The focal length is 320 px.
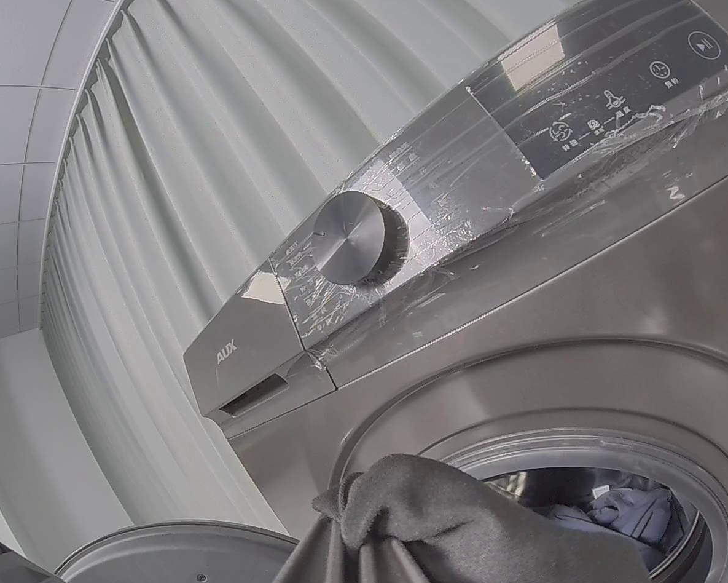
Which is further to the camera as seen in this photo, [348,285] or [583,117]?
[348,285]

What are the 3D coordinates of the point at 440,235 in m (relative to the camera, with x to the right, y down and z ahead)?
(0.043, -0.032, 0.180)

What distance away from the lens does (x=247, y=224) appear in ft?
3.176

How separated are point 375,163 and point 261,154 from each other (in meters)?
0.847

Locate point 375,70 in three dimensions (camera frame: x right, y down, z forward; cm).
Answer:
(3.2, -54.5, 71.8)

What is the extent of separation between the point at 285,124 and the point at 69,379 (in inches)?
130.36

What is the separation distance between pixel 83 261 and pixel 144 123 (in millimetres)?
1144

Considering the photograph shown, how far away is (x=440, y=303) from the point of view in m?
0.191

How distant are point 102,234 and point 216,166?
3.456 feet

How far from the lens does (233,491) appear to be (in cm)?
120.5

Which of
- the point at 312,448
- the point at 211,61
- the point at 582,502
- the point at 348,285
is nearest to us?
the point at 348,285

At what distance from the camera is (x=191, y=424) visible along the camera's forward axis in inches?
50.47

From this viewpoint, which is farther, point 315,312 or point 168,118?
point 168,118

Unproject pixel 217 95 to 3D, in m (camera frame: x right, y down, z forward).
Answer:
(-0.491, -0.699, 0.972)

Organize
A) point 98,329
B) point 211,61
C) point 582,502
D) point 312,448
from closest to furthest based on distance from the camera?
point 312,448 → point 582,502 → point 211,61 → point 98,329

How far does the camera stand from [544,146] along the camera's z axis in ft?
0.485

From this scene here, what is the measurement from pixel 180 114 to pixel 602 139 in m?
1.389

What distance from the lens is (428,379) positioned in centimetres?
20.6

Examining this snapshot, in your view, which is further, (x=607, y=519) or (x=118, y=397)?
(x=118, y=397)

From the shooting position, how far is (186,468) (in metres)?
1.385

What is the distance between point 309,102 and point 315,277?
2.565ft

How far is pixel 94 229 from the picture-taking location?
152.2 centimetres

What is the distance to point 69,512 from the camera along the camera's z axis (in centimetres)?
182.3
